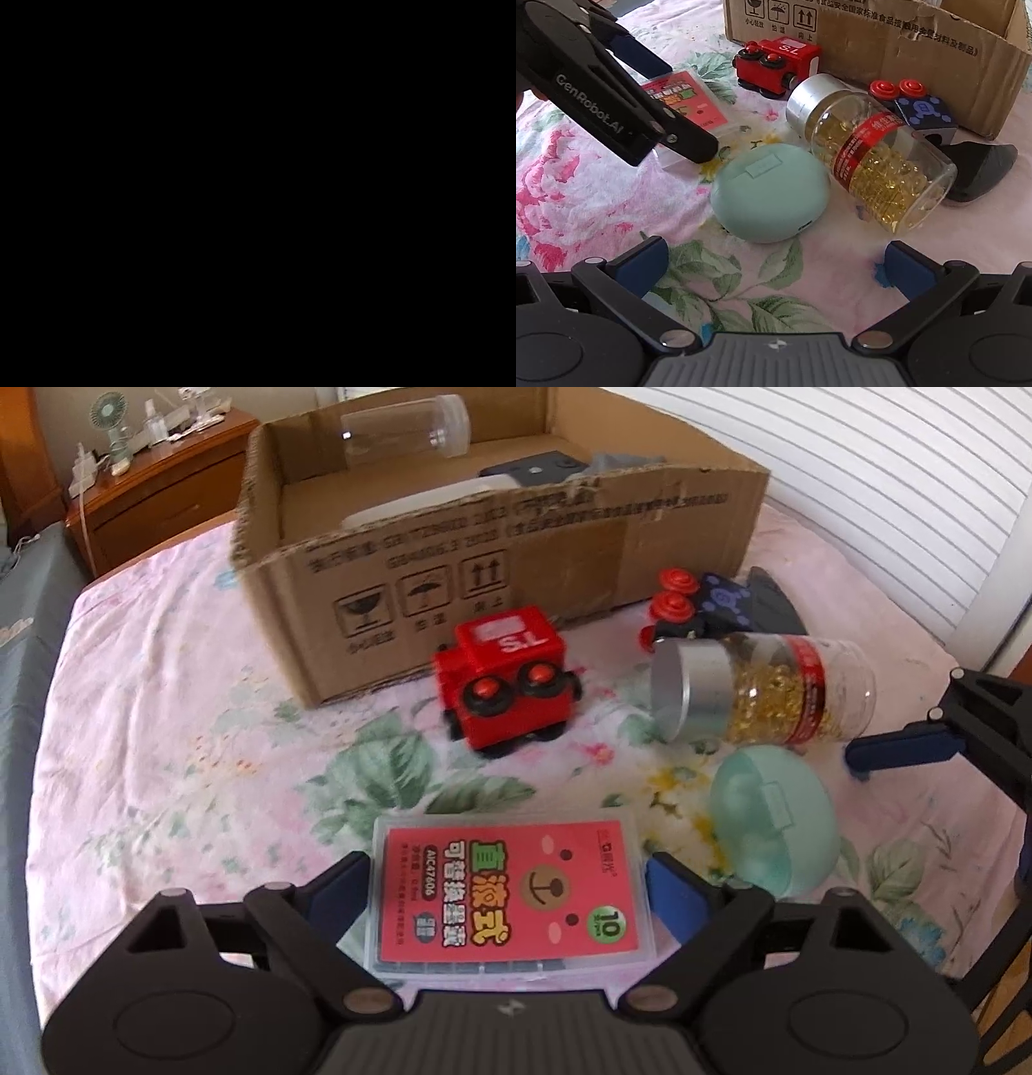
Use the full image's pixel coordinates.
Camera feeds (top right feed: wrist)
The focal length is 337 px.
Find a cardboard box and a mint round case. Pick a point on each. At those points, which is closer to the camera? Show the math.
Cardboard box: pixel (900, 45), depth ≈ 20.4 cm
Mint round case: pixel (770, 195), depth ≈ 15.0 cm
Depths: 15.0 < 20.4
Answer: mint round case
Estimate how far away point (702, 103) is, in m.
0.21
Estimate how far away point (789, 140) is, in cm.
20.3
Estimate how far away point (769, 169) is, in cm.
15.9
